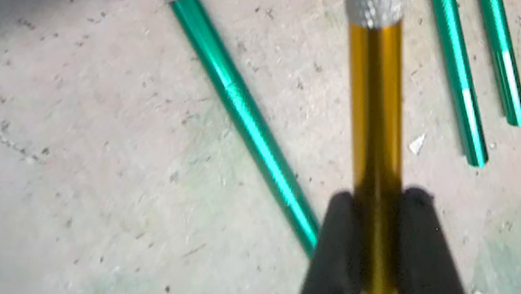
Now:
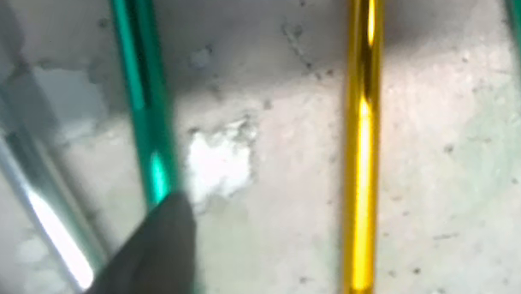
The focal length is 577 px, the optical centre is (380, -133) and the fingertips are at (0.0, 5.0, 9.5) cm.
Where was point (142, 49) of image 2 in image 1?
out of view
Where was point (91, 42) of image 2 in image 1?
out of view
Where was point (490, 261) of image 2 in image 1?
[239, 257]
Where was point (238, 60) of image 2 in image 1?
out of view
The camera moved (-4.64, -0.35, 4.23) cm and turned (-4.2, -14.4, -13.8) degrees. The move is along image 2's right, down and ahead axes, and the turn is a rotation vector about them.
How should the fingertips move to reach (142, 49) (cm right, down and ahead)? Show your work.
Match in image 1: out of view, so can't triangulate
Estimated depth: about 10.7 cm
Right of the camera: about -4.4 cm
Down from the camera: about 3.1 cm
From the fingertips = (right, down, depth) - fingertips = (-4.4, 3.1, 10.7) - (0.0, 5.0, 9.5) = (-4.4, -1.9, 1.2) cm
Between the fingers? no
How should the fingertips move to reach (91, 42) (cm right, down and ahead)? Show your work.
Match in image 1: out of view, so can't triangulate
Estimated depth: about 11.2 cm
Right of the camera: about -5.6 cm
Down from the camera: about 3.1 cm
From the fingertips = (right, down, depth) - fingertips = (-5.6, 3.1, 11.2) - (0.0, 5.0, 9.5) = (-5.6, -1.9, 1.7) cm
Between the fingers? no
